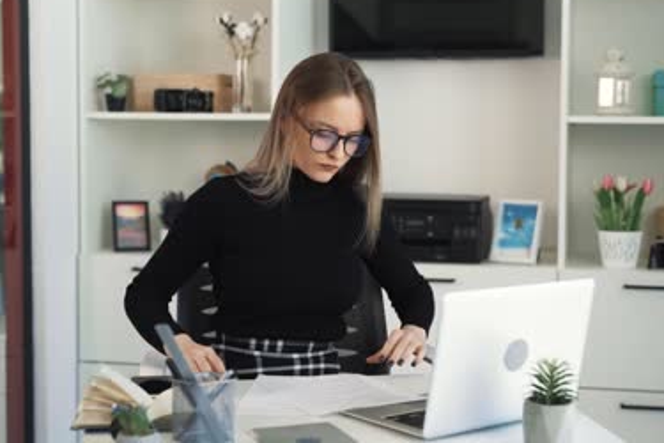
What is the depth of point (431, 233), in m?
3.633
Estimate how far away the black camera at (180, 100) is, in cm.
383.4
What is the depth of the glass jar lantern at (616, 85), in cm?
365.4
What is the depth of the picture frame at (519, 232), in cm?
369.5
